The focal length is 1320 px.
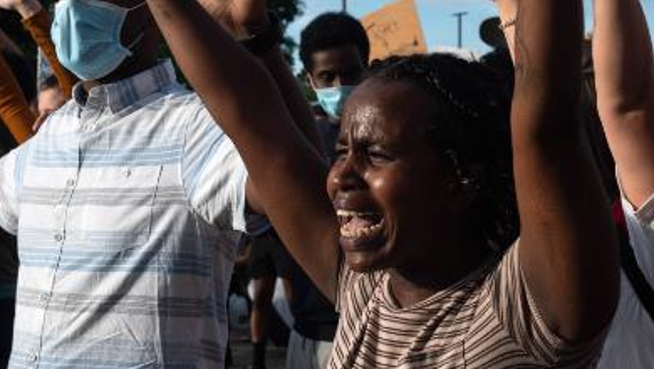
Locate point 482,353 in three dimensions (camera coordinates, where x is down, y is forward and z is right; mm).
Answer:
(244, 1923, 225)

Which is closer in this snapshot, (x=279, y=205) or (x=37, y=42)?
(x=279, y=205)

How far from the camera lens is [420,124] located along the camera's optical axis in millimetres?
2007

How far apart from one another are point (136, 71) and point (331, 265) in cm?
95

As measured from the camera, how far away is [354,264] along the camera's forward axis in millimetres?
2030

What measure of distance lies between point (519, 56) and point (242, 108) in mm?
862

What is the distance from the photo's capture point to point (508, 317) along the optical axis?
190 cm

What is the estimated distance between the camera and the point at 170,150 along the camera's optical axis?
289cm

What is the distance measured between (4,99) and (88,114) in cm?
150

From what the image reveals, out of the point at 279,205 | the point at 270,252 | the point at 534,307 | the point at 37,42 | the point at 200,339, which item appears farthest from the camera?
the point at 270,252

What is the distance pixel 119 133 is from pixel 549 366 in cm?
140

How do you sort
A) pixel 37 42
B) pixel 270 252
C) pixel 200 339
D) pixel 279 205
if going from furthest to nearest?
pixel 270 252 → pixel 37 42 → pixel 200 339 → pixel 279 205

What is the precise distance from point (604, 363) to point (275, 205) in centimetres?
71

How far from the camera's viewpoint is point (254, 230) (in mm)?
2722

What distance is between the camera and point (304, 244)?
2434 millimetres

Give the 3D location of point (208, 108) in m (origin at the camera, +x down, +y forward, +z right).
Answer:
(-0.15, 2.54, -0.23)

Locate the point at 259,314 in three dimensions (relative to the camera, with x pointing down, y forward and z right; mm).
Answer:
(868, 8942, -452)

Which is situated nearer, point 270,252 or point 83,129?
point 83,129

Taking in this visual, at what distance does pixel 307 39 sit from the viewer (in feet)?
15.3

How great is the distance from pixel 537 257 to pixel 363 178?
0.33 m

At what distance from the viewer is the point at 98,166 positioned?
2961 millimetres

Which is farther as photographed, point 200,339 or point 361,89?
point 200,339

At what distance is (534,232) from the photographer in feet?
5.94
